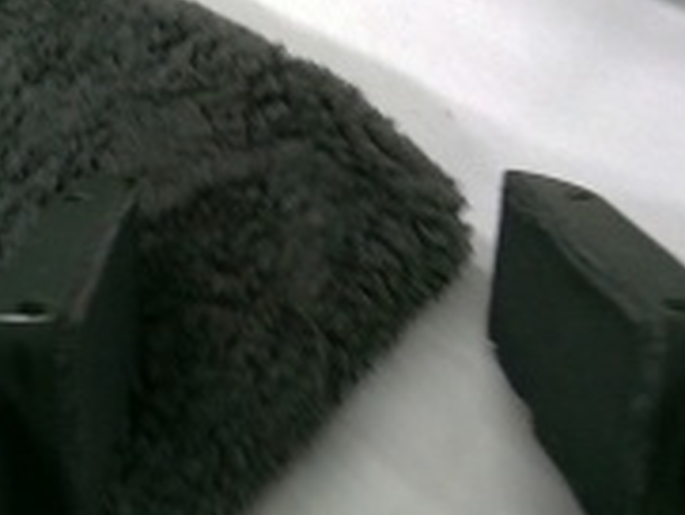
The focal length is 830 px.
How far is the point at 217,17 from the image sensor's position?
0.377 feet

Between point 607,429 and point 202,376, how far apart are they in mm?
43

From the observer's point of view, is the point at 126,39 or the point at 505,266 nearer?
the point at 505,266

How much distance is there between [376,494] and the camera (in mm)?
112

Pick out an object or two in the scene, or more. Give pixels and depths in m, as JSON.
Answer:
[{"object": "towel", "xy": [13, 142], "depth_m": 0.117}]

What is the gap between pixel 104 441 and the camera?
7.9 centimetres

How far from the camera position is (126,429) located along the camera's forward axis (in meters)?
0.091

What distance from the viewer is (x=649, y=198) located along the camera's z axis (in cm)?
12.2

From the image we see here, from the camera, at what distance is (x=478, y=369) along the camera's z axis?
0.115m

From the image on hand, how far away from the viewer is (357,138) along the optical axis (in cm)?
9.9

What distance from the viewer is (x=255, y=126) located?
0.332ft

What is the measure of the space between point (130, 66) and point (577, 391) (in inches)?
2.92

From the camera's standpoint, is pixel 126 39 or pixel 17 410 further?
pixel 126 39

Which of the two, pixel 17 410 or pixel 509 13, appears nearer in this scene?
pixel 17 410

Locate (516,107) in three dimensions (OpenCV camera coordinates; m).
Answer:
(0.027, -0.024, 0.131)

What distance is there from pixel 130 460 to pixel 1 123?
5.8 cm

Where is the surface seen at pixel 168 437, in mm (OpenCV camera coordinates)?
(-20, 20, 93)
